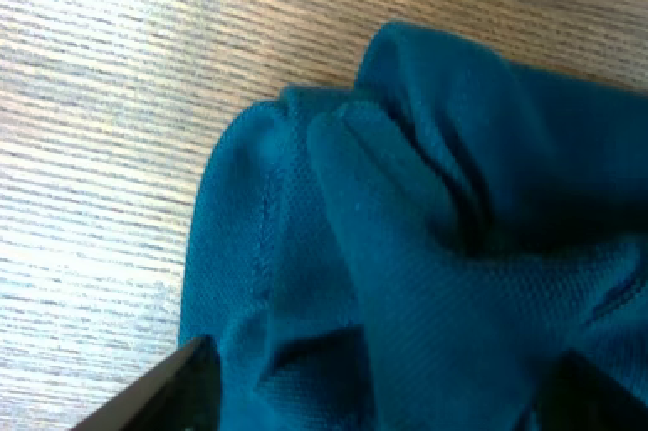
how far ahead of the gripper tips is the blue cloth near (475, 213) along its axis
Use inches. Looks like 1.4 inches.
The blue cloth is the target. How far do I shift sideways and vertically to align in inches? Roughly 0.9 inches right and 0.4 inches up.
